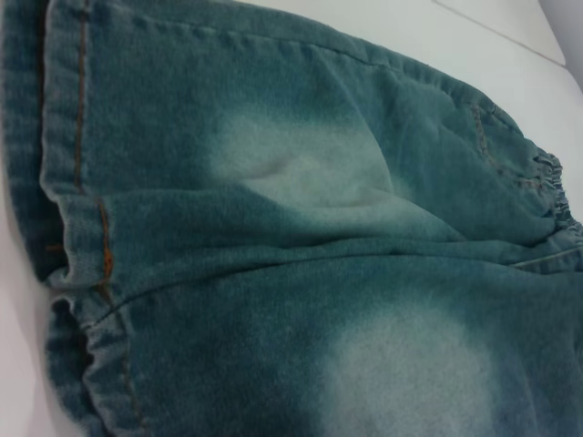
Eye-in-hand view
[request] Any idea how far point (58, 153) is from point (287, 158), in mm? Digits only.
[reply] 124
[request] How far is point (429, 122) from point (384, 82), in mm? Digits only.
[reply] 49
[request] What's the range from the camera to point (557, 379), in mm? Digits only.
[reply] 407
[request] Can you see whether point (384, 82) or point (287, 158) is farther from the camera?
[reply] point (384, 82)
[request] depth of point (429, 122) relative to point (58, 153), how much more
In mm, please. Digits only.
[reply] 200
[request] please estimate depth for point (195, 103)
In mm, please. Digits only.
[reply] 281
